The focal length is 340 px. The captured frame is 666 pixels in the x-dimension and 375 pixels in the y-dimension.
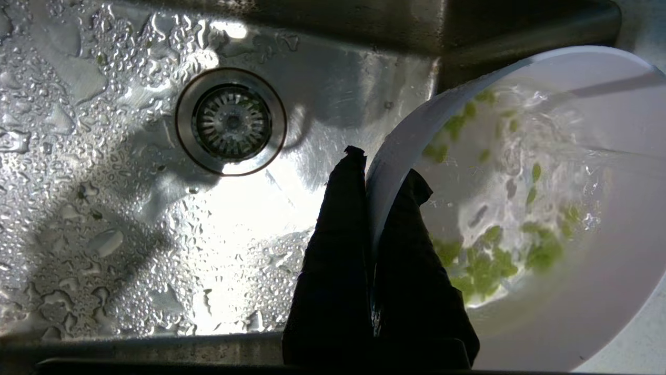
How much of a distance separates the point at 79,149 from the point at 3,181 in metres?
0.076

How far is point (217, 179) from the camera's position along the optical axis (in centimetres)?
40.0

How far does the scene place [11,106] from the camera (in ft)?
1.067

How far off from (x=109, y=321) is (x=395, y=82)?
451 millimetres

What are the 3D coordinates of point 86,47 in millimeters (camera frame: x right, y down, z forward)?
(-239, -136, 330)

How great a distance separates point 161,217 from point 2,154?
155 millimetres

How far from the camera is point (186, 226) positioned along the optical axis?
1.313ft

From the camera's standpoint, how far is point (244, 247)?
1.394ft

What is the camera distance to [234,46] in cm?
36.8

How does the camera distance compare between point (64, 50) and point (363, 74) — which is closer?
point (64, 50)

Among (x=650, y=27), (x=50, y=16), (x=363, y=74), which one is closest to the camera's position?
(x=650, y=27)

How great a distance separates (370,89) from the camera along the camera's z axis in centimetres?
42.4

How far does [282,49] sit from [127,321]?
0.368m

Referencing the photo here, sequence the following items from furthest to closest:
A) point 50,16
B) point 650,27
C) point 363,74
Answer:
point 363,74 > point 50,16 > point 650,27

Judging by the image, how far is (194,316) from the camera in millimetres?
426

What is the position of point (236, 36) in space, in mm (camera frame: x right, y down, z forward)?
(-102, -162, 366)

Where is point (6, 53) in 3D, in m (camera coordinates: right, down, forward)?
(-0.299, -0.122, 0.314)

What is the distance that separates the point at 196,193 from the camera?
0.397 metres

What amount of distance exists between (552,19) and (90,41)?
1.347ft

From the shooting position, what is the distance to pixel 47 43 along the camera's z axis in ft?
1.052

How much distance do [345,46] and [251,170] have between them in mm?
184

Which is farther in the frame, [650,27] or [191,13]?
[191,13]
